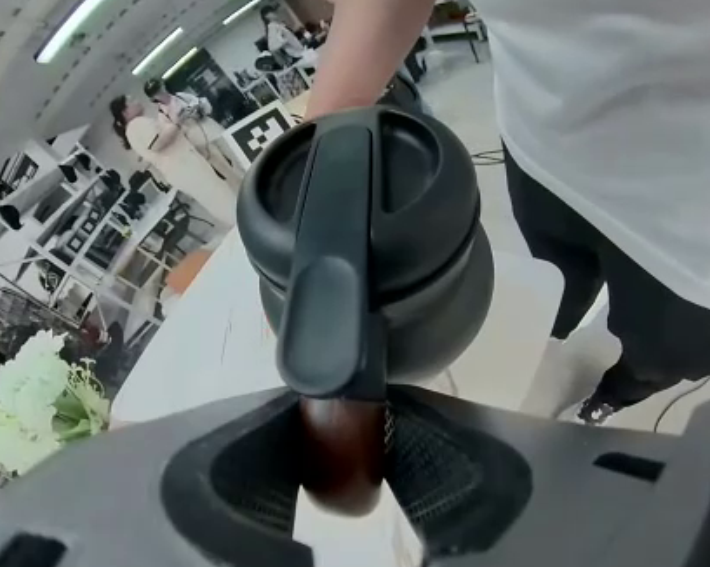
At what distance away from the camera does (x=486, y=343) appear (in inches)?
9.36

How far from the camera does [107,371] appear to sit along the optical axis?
1.558m

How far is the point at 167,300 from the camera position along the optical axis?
1.702m

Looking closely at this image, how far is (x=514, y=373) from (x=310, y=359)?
0.217 m

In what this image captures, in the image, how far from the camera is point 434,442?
0.237ft

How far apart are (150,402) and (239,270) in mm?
350

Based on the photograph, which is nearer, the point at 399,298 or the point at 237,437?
the point at 237,437

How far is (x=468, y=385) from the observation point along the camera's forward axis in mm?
228

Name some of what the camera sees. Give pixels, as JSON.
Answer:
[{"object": "handle", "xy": [334, 320]}]

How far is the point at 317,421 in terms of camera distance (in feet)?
0.265

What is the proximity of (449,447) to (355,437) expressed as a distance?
2.9cm

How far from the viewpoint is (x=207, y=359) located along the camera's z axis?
16.84 inches

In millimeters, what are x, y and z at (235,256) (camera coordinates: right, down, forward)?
(-274, -59, 566)

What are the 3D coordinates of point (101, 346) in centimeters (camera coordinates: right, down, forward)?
(-207.6, 58.9, 162.8)

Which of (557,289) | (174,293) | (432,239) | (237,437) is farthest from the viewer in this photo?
(174,293)

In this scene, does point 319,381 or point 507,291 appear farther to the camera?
point 507,291

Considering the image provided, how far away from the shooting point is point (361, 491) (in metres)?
0.087

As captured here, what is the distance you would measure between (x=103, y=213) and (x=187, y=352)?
10.877 ft
